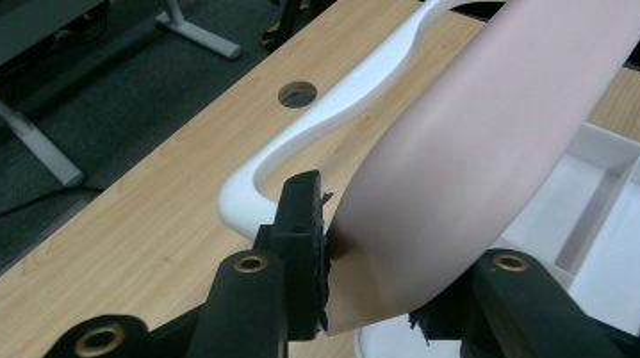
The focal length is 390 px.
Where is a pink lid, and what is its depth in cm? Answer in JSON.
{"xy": [478, 152], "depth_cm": 7.1}
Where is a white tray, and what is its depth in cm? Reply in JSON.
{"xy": [631, 232], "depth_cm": 23.9}
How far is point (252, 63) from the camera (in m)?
1.56
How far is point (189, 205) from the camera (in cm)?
41.2
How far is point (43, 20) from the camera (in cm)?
133.4
